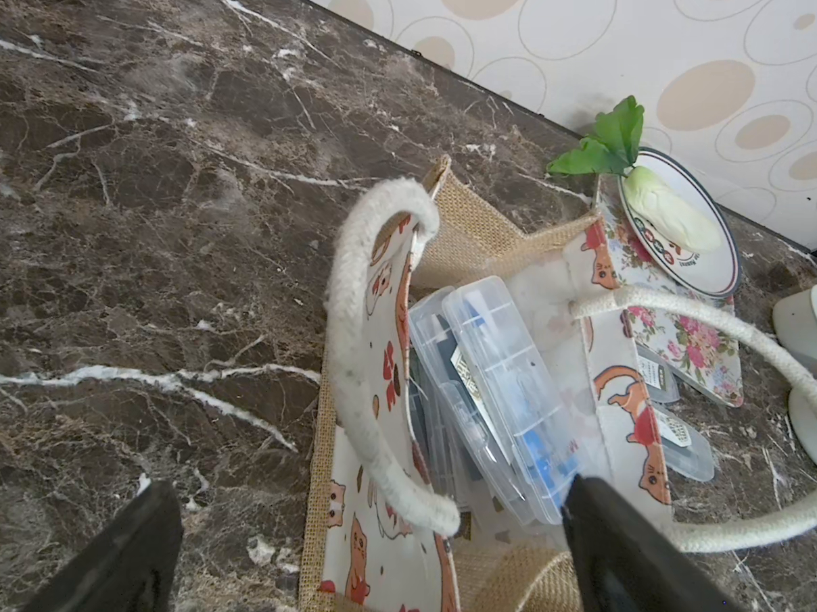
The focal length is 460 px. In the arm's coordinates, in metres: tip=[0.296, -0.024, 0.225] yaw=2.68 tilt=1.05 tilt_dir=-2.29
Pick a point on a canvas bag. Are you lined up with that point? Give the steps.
Canvas bag: at (411, 596)
Going straight down, the gripper lands at: (221, 521)
Gap right in the image: about 0.065 m
Gap up in the image: about -0.027 m
Image right, in the arm's axes = (cos(yaw), sin(yaw)) = (cos(2.68), sin(2.68)) = (-0.895, 0.445)
Image up, in the arm's axes = (-sin(yaw), cos(yaw)) = (-0.445, -0.895)
Move = gap right * image right + gap up * image up = 0.065 * (-0.895, 0.445) + (-0.027) * (-0.445, -0.895) = (-0.046, 0.053) m
Goal = tip + move = (0.296, -0.024) + (-0.046, 0.053) = (0.250, 0.029) m
Distance to move = sqrt((-0.046)^2 + 0.053^2) = 0.070 m
Lined up (within 0.02 m)? 0.070 >= 0.02, so no
